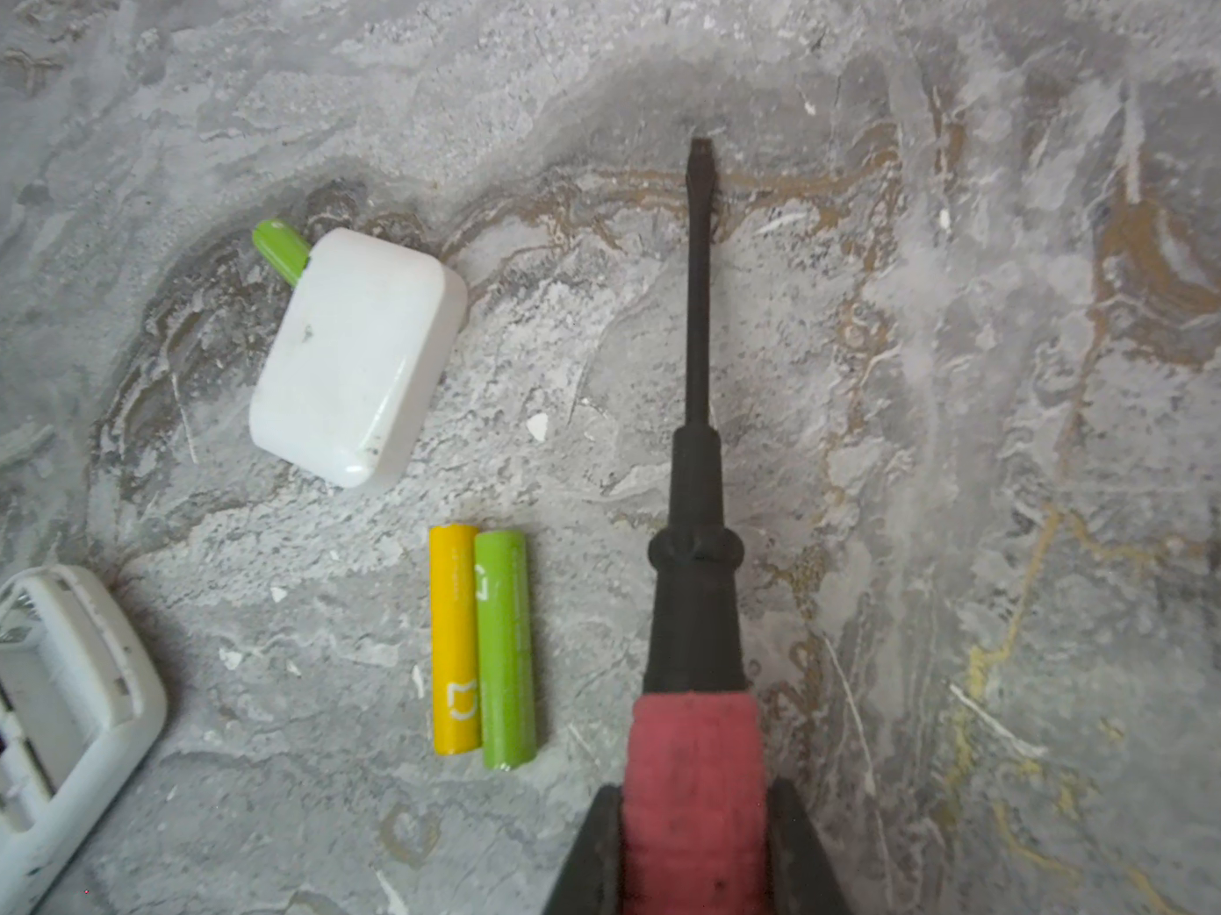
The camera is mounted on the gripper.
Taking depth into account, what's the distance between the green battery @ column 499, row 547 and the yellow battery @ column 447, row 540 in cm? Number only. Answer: 1.2
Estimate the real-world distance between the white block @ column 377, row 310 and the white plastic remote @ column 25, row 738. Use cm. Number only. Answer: 13.1
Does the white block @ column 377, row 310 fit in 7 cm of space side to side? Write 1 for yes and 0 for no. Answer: 1
